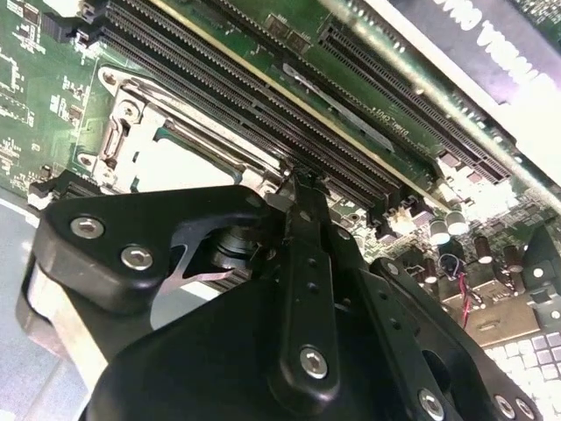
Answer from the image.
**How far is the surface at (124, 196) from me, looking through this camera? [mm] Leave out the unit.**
84

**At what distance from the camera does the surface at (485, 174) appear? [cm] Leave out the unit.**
13.3

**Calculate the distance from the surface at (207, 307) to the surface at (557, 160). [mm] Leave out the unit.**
69

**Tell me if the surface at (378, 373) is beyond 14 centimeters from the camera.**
No.

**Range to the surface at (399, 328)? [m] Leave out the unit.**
0.081

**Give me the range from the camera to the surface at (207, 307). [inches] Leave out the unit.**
2.8

